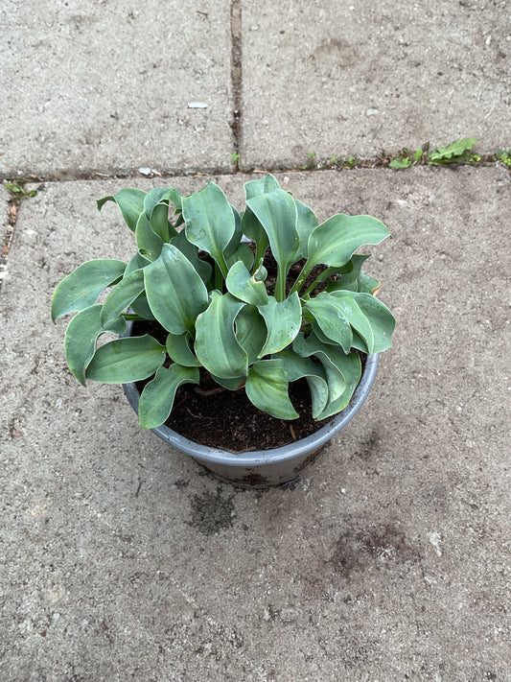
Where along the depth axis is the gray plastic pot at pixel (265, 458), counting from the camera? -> 690 mm
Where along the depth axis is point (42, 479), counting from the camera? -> 858 mm
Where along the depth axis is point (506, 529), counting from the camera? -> 825 mm
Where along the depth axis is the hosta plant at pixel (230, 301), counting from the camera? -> 624 mm
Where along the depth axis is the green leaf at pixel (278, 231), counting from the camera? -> 660 mm
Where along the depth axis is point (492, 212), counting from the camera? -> 1011 mm
